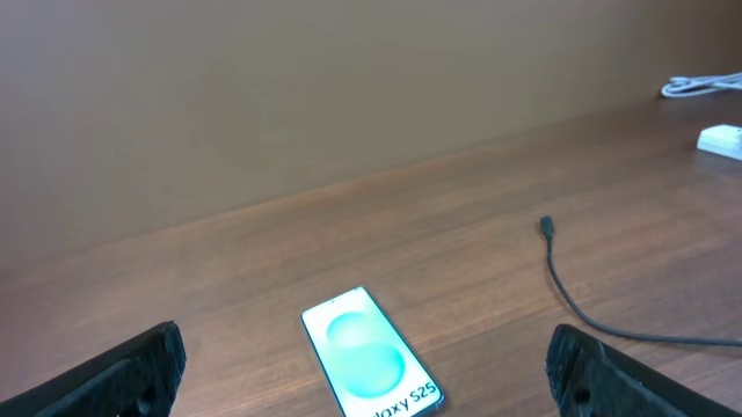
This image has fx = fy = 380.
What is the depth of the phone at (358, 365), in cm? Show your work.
Actual span: about 6.7 cm
Edges: (328, 379), (405, 344)
Apparent span = sqrt((405 - 328)^2 + (379 - 344)^2) = 85 px
Depth = focal length * actual span / apparent span = 380 * 6.7 / 85 = 30.0 cm
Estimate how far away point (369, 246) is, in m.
0.46
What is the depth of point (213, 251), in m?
0.50
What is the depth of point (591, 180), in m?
0.51
